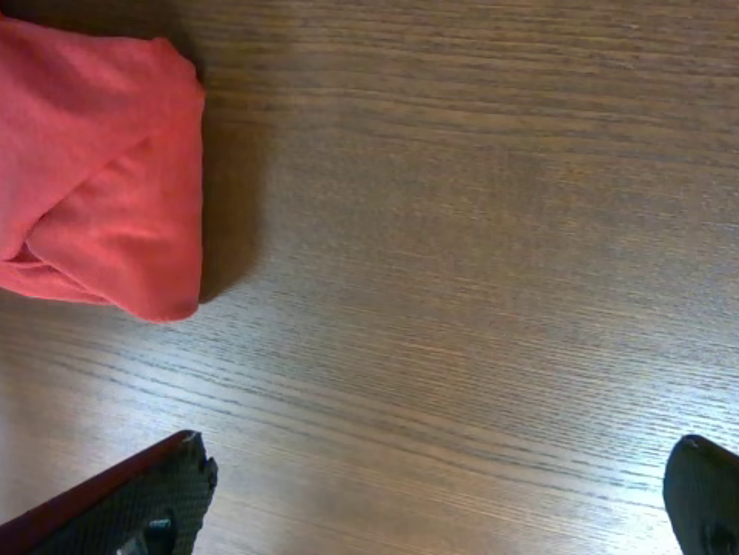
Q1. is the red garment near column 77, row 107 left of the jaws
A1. Yes.

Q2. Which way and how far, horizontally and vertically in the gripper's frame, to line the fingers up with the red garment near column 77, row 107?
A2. Left 5.6 inches; up 2.0 inches.

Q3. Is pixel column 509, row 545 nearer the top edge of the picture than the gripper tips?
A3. No.

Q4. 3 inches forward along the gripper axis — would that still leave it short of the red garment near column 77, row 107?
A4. Yes.

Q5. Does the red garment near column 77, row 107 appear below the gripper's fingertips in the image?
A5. No.

